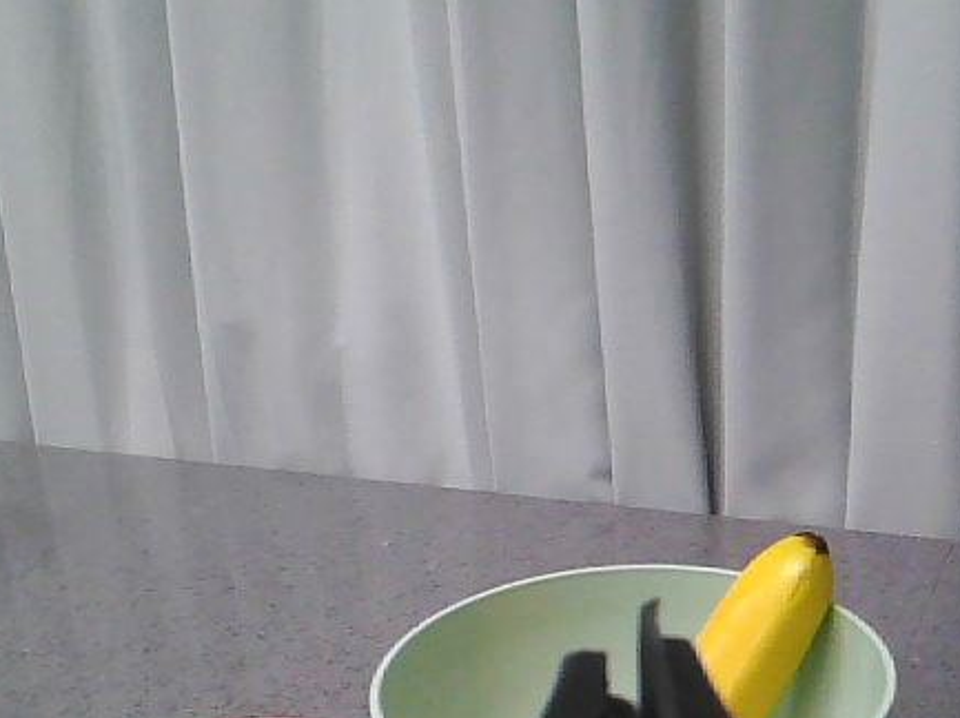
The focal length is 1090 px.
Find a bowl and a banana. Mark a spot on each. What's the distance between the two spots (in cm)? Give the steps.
Bowl: pixel (464, 688), depth ≈ 46.9 cm
Banana: pixel (759, 632), depth ≈ 44.5 cm
Difference in the image plane ≈ 12.6 cm
Depth difference = 46.9 − 44.5 = 2.4 cm
Total distance = √(difference in the image plane² + depth difference²) = √(12.6² + 2.4²) = 12.8 cm
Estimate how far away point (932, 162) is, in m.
0.740
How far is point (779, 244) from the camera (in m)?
0.802
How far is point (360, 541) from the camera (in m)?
0.855
